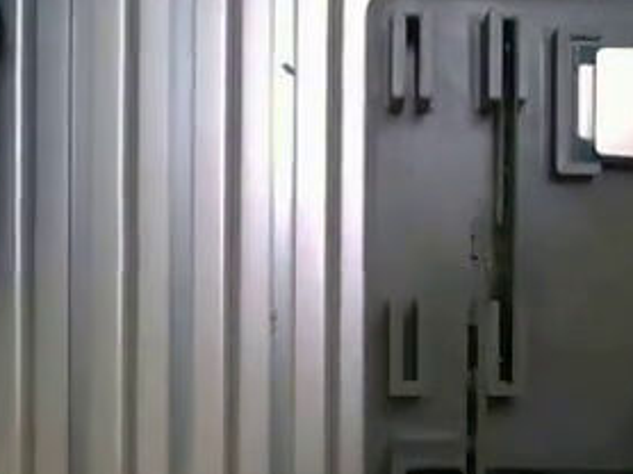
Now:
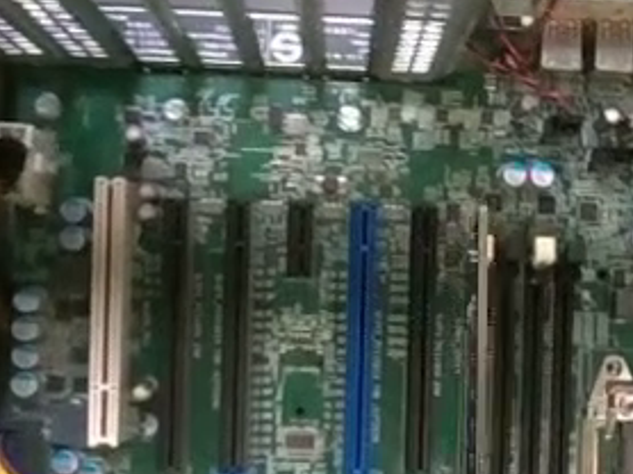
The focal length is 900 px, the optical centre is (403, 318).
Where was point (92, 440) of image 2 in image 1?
out of view
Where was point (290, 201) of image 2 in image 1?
out of view
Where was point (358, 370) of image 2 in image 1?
out of view
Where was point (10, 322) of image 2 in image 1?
out of view
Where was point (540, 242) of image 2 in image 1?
out of view
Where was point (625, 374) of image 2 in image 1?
out of view
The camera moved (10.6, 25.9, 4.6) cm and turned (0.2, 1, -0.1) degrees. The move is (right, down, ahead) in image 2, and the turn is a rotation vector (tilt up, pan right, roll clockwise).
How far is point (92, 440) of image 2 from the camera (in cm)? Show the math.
Match in image 1: out of view, so can't triangulate
Estimated depth ≈ 28.4 cm
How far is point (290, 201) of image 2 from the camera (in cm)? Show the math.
Match in image 1: out of view, so can't triangulate
Estimated depth ≈ 30.2 cm
